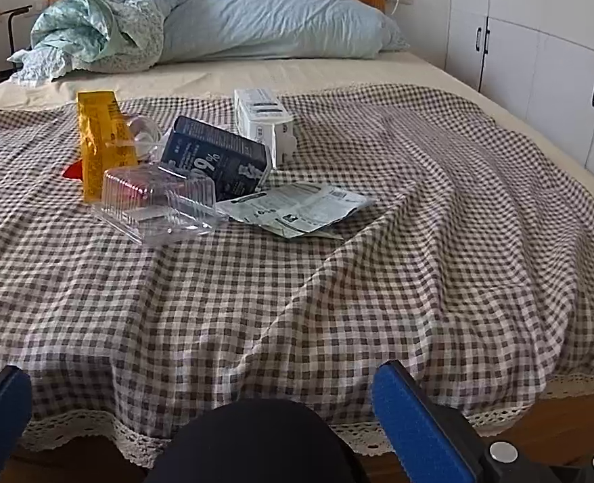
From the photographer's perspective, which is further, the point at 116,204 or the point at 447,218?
the point at 447,218

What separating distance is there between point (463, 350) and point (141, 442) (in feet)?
0.948

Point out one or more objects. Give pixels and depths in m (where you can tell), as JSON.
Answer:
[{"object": "clear container", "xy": [166, 202]}, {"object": "yellow packet", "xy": [102, 142], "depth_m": 0.524}, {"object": "dark blue carton", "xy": [216, 161], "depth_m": 0.501}, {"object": "pale blue pillow", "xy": [274, 21], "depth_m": 1.336}, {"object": "brown-and-white checked cloth", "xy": [341, 272], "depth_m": 0.402}, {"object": "white box", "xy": [264, 116], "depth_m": 0.624}]

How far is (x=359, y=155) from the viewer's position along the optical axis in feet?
2.222

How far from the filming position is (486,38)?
1747 millimetres

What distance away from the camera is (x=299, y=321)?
348 millimetres

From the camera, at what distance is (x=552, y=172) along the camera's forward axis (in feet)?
2.233

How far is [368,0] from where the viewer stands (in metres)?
1.880

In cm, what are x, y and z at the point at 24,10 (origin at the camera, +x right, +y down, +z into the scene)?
(-125.9, -117.1, 148.8)

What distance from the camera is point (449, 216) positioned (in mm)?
517

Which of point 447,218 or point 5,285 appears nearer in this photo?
point 5,285

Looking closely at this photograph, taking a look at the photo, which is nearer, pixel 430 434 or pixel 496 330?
pixel 430 434

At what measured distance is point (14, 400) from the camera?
8.2 cm

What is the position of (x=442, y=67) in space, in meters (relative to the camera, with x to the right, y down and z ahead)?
(0.907, -1.006, 2.230)

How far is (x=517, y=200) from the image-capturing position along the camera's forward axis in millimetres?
605

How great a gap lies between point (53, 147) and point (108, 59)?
731 millimetres

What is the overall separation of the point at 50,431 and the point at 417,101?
3.181 ft

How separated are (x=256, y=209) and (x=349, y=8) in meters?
1.243
